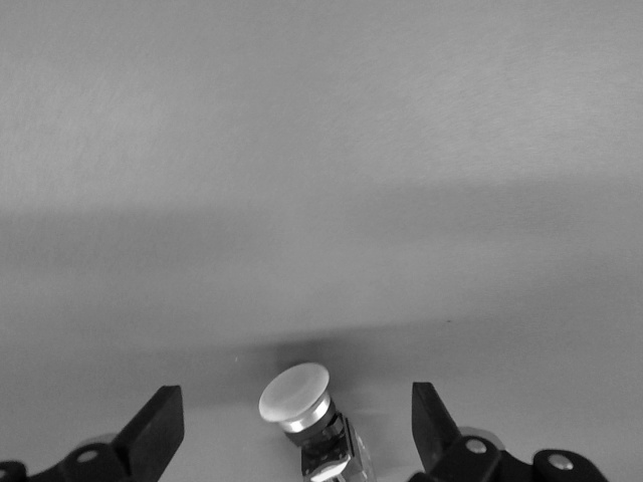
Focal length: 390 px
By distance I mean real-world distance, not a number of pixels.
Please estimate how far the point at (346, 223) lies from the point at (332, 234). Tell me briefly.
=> I get 0.9 centimeters.
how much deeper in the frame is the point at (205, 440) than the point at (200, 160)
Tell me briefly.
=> That's about 3.0 centimeters.
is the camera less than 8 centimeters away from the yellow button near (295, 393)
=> no
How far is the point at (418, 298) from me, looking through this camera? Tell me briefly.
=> That's 21.2 centimeters.
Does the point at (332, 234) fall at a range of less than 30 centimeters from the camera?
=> yes
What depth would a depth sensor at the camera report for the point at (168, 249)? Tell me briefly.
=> 19.6 centimeters from the camera.
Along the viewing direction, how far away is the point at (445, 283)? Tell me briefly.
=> Around 21.2 centimeters.
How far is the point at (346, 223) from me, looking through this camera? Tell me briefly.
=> Depth: 20.1 centimeters.
